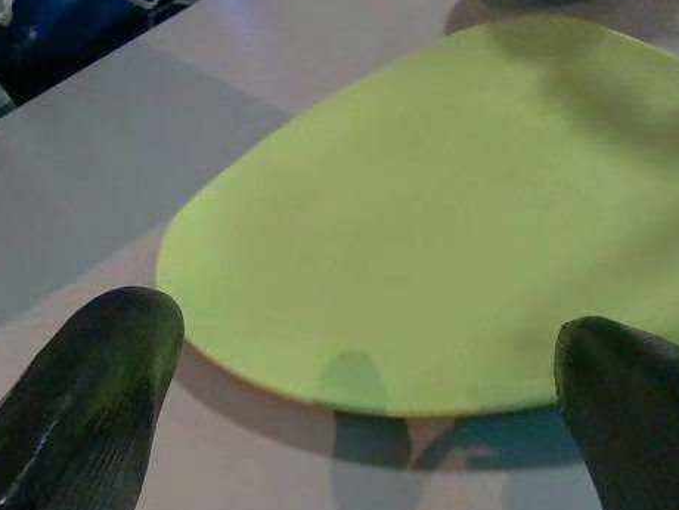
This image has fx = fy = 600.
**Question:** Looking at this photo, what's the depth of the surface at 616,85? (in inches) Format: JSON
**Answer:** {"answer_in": 10.2}

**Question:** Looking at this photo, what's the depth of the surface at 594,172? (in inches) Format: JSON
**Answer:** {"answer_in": 9.0}

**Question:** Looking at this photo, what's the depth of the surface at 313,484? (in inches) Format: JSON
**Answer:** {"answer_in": 6.7}

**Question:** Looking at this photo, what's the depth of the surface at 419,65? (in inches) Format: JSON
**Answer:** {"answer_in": 12.8}

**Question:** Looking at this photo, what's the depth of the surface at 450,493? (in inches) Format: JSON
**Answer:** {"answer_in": 6.1}

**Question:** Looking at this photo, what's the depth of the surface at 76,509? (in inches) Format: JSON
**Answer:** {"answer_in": 2.5}

